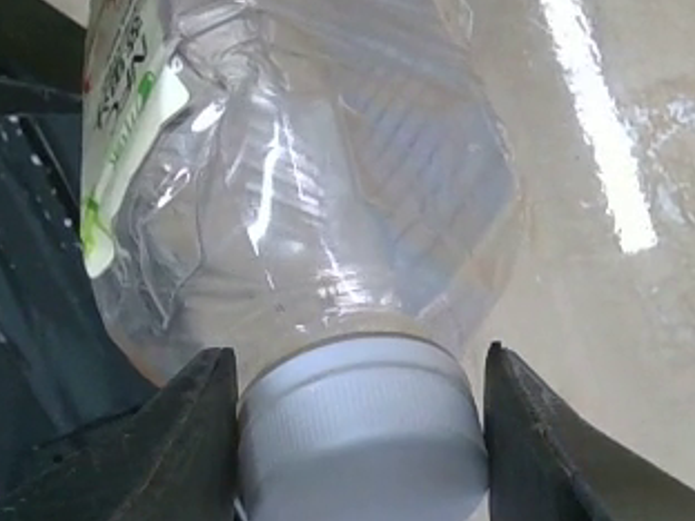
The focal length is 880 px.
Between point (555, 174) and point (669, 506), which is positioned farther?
point (555, 174)

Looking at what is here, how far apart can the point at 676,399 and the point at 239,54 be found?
1.156 ft

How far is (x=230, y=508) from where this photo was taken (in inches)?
4.27

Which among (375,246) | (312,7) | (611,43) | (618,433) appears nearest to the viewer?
(375,246)

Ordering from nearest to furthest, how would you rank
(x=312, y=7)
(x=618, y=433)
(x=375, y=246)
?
(x=375, y=246), (x=312, y=7), (x=618, y=433)

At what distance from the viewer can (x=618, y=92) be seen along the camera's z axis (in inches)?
15.74

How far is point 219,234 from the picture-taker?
0.159 metres

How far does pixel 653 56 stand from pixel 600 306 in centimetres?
12.3

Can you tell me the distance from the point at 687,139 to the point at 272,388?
0.332 metres

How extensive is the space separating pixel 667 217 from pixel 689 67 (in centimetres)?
7.1

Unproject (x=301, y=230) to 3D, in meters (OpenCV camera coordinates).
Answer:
(-0.008, -0.005, 0.155)

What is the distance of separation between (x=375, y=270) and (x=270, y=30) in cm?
5.5

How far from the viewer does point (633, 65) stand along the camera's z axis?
39.6 centimetres

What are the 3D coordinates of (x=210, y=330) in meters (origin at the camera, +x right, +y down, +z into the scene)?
(-0.025, 0.013, 0.160)

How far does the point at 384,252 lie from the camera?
155mm

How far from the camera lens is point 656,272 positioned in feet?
1.392

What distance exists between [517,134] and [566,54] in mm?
42

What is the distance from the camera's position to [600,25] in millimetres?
391

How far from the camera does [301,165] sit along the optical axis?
6.25 inches

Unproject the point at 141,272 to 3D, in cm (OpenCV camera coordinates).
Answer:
(-4.0, 0.2, 17.1)

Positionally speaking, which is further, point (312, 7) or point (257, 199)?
point (312, 7)

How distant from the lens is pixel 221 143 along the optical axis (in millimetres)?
162

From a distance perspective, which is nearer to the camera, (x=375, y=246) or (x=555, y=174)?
(x=375, y=246)
